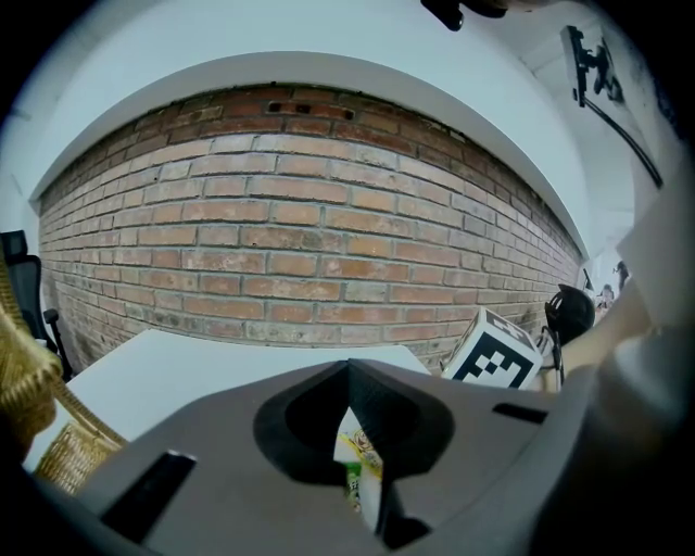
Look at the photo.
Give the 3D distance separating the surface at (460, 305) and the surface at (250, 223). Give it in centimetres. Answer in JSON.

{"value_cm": 67.4}

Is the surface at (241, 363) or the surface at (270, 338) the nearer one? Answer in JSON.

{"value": "surface at (241, 363)"}

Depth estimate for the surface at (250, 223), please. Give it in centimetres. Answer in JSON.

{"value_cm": 33.9}

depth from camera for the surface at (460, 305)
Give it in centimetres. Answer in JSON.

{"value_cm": 49.6}

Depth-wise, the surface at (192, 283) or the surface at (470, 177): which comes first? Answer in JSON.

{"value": "surface at (192, 283)"}

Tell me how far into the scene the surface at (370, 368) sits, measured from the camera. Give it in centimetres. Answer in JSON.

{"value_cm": 9.1}

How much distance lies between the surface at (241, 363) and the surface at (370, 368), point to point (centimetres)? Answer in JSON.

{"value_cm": 36.0}

